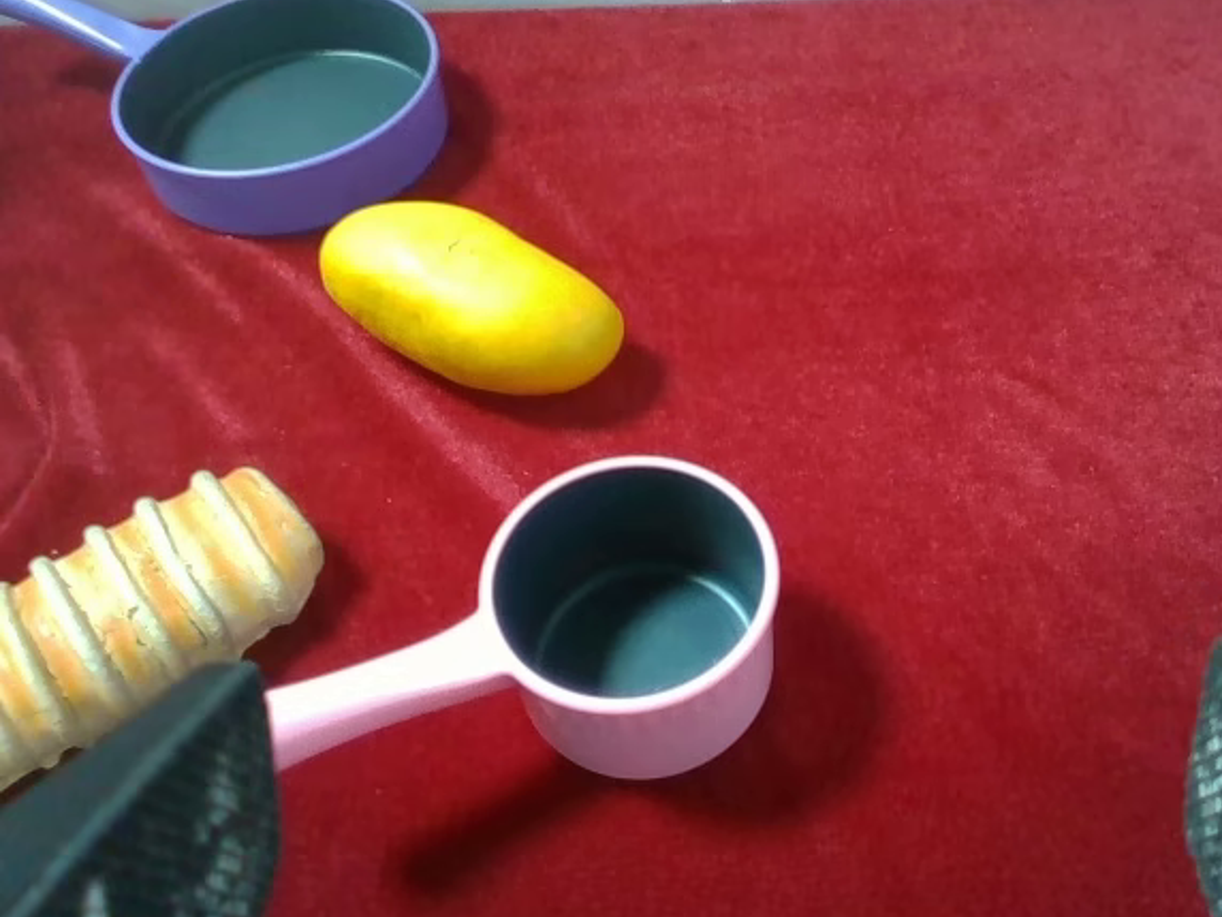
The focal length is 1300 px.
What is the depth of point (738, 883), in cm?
37.6
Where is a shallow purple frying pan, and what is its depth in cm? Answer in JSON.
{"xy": [280, 105], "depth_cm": 62.0}
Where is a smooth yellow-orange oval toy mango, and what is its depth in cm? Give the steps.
Position in the image: (473, 296)
Opposite edges: (340, 223), (594, 375)
Apparent size = √((594 − 340)² + (375 − 223)²) = 296 px
Real size ≈ 11.3 cm
Depth = focal length × real size / apparent size = 1300 × 11.3 / 296 = 49.6 cm
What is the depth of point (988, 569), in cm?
43.8
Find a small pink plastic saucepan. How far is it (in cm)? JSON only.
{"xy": [635, 614], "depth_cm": 43.1}
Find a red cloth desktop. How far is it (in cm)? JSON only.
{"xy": [1026, 283], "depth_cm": 52.3}
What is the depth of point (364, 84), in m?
0.628
